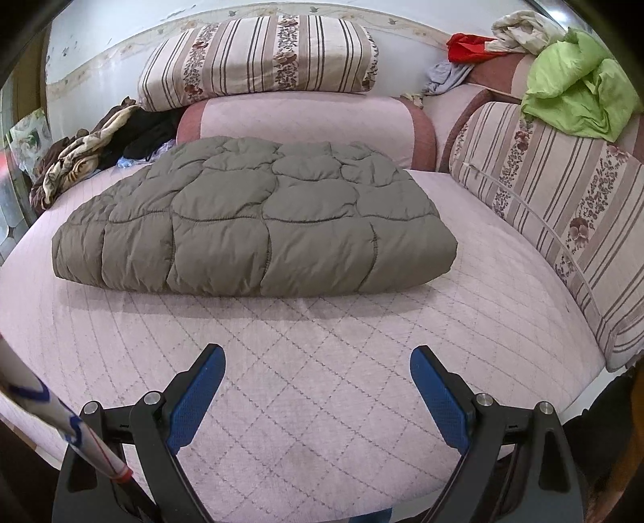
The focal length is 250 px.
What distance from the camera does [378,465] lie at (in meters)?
0.146

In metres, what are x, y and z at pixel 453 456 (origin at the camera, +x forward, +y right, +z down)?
(0.145, 0.116, 0.155)

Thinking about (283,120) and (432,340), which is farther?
(283,120)

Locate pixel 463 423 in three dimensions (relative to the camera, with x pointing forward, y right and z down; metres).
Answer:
(0.058, 0.047, 0.047)

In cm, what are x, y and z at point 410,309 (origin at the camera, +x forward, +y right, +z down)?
(26.6, 10.5, 3.8)

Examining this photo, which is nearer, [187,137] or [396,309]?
[396,309]

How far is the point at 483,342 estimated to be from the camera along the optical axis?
231 millimetres

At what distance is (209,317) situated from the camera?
237 millimetres

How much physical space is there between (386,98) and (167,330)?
863mm

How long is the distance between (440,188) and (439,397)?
0.637m

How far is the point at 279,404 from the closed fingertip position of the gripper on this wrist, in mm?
91

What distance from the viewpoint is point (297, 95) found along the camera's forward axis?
579mm

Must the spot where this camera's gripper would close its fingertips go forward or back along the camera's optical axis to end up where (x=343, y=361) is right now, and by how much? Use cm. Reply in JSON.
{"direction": "forward", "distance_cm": 8.5}

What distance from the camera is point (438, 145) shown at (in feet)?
2.196

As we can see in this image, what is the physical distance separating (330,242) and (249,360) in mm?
130

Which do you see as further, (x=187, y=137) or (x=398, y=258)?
(x=187, y=137)

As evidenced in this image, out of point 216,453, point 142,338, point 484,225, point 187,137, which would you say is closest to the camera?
point 216,453

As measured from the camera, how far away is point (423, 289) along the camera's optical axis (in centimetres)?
29.1

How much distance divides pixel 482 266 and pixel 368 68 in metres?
0.633

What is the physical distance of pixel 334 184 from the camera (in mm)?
286

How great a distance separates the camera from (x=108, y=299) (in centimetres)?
23.3

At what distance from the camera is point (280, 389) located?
190 mm

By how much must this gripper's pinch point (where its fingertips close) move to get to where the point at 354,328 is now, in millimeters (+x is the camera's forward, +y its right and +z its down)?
(115, 35, 16)

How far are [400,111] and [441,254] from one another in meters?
0.643

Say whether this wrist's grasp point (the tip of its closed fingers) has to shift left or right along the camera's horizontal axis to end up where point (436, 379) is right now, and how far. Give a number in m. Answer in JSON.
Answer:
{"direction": "right", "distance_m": 0.045}

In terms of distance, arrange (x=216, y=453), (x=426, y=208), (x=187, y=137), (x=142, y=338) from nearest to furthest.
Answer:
(x=216, y=453), (x=142, y=338), (x=426, y=208), (x=187, y=137)

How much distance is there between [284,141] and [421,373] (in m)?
0.663
